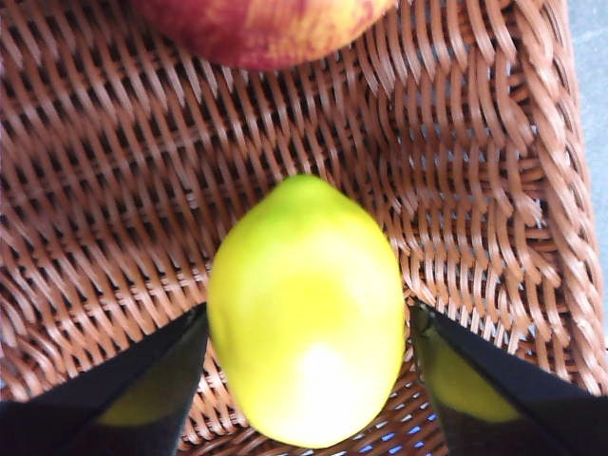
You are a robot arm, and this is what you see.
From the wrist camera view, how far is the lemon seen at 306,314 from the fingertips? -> 2.9 centimetres
